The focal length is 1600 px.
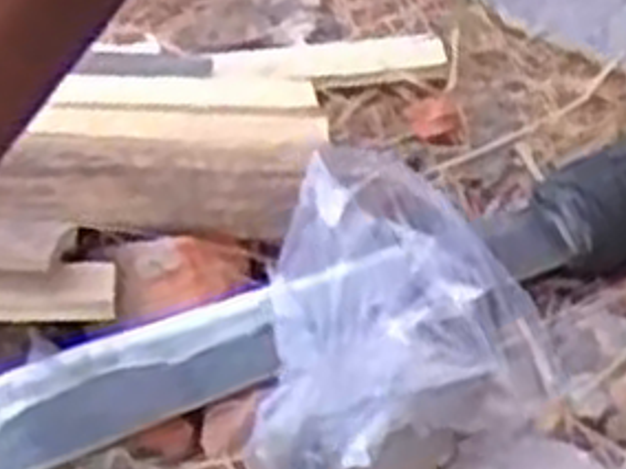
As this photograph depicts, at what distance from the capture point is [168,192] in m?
0.615

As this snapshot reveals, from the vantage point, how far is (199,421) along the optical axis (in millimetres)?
590

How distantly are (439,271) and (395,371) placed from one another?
0.123ft

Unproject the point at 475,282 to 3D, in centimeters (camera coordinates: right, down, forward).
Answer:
(5.7, 1.7, 56.3)

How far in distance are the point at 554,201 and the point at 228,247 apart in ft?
0.450

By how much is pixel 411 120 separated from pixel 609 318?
14.1cm

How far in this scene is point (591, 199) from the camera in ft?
2.166

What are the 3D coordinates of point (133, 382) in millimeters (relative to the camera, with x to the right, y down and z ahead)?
(-64, 53, 585)

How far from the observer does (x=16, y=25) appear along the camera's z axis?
316 mm

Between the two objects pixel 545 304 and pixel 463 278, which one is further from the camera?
pixel 545 304

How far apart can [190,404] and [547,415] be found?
13.2 centimetres

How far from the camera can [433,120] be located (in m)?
0.729

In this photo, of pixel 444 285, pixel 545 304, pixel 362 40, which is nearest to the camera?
pixel 444 285

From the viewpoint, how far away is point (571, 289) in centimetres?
64.9

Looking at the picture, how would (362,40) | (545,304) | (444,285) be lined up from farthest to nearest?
1. (362,40)
2. (545,304)
3. (444,285)

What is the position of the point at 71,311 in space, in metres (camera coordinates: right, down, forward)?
(-0.090, 0.029, 0.606)

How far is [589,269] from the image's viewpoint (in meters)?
0.654

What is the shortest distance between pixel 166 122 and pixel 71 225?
0.060 m

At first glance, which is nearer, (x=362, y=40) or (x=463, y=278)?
(x=463, y=278)

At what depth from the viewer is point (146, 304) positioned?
24.44 inches

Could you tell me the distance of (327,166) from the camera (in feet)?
1.804

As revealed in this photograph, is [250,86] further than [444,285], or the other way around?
[250,86]

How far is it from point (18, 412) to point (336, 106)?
0.234m
